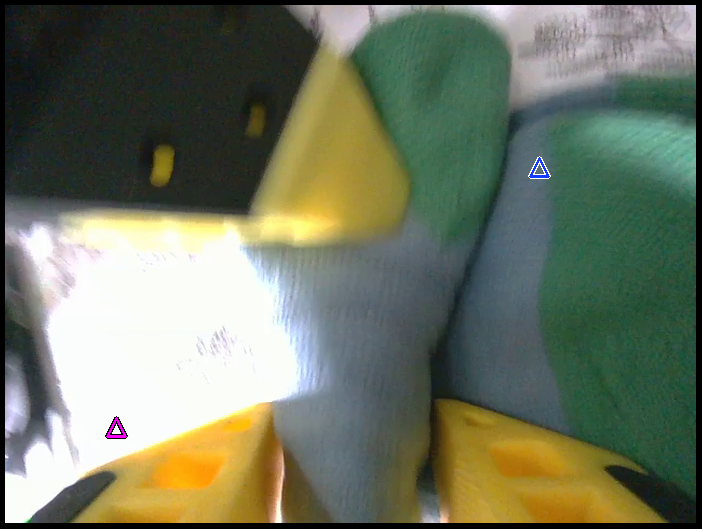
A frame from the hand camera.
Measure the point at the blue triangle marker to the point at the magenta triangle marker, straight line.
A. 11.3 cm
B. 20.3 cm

B

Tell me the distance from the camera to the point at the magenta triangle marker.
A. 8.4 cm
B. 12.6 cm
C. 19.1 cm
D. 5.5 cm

C

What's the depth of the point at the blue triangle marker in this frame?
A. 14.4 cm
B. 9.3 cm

B

